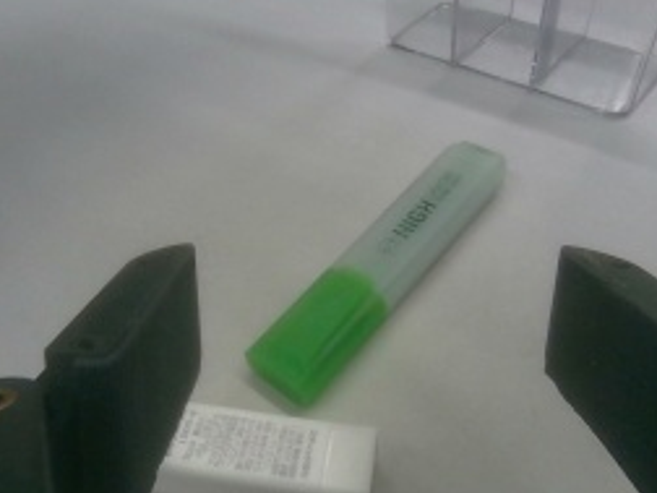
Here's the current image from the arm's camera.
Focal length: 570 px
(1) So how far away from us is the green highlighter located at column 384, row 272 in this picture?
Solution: 179 mm.
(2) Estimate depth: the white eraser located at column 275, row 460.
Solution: Around 133 mm.
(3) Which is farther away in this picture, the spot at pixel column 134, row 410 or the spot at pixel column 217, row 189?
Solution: The farther one is the spot at pixel column 217, row 189.
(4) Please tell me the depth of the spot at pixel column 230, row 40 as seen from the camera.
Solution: 320 mm or so.
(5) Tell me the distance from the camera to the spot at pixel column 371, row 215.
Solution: Somewhere near 216 mm.
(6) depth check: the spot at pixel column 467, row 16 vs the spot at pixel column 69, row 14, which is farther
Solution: That's the spot at pixel column 69, row 14.
